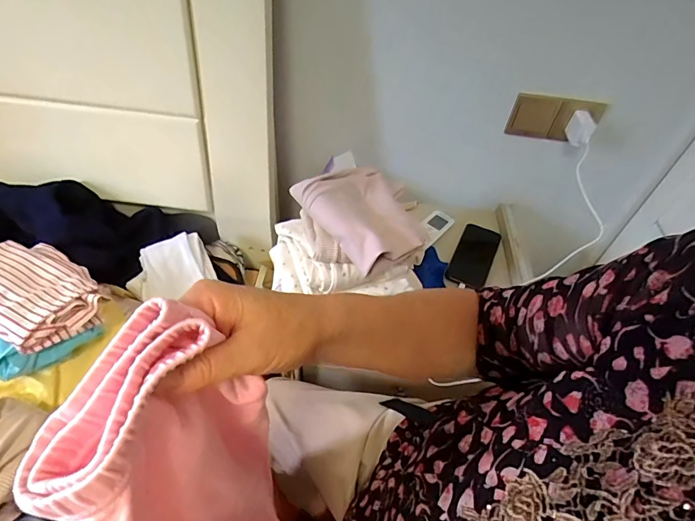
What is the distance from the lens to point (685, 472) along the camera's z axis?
19.0 centimetres

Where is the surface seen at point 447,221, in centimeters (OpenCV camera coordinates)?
(22.4, -8.8, 94.3)

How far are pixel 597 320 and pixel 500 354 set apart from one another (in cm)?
10.2

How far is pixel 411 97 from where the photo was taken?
4.283 feet

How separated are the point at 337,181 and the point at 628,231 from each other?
674mm

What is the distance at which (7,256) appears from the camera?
0.632 metres

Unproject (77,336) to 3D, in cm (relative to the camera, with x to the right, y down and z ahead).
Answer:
(-40.0, 11.2, 62.3)

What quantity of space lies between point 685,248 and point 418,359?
205 mm

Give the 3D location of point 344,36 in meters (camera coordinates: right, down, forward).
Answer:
(-0.010, -0.628, 1.181)

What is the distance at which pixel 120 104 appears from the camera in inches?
29.62

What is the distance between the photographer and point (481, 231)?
94.2 cm

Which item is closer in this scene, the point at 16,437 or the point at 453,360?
the point at 453,360

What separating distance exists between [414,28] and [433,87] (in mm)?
309

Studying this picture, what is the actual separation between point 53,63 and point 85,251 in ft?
1.056

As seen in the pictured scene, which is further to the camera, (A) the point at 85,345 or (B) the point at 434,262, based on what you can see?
(B) the point at 434,262

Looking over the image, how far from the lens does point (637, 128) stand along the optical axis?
83.4 cm

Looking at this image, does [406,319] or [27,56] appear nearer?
[406,319]

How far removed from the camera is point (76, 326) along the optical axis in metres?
0.609

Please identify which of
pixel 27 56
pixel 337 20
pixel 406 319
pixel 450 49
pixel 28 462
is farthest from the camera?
pixel 337 20

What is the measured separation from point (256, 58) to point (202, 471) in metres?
0.622

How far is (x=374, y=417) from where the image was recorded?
56.8cm

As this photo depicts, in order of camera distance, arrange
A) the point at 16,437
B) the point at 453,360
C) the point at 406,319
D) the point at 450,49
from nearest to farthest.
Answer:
1. the point at 406,319
2. the point at 453,360
3. the point at 16,437
4. the point at 450,49

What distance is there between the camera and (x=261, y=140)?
780 mm
